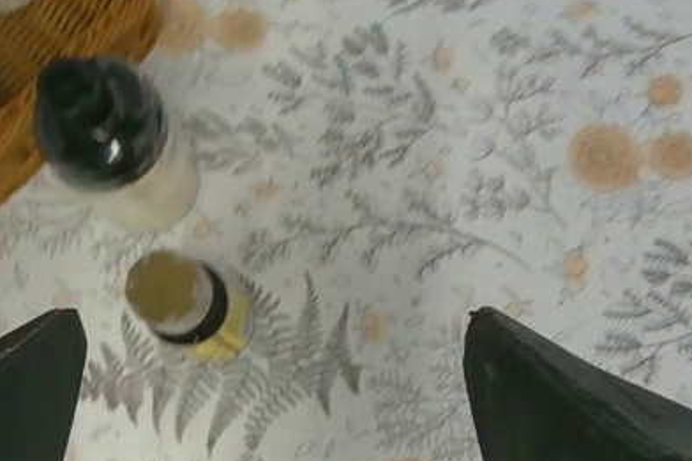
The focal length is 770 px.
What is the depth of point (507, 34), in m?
0.45
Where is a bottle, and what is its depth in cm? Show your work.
Position in the image: (113, 147)
Endpoints: (60, 176), (163, 113)
Apparent size = sqrt((163 - 60)**2 + (176 - 113)**2) = 121 px
Physical size ~ 5.2 cm
Distance from the camera = focal length * physical size / apparent size = 770 * 5.2 / 121 = 33.1 cm
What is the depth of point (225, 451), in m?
0.41
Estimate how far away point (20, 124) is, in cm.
38.7
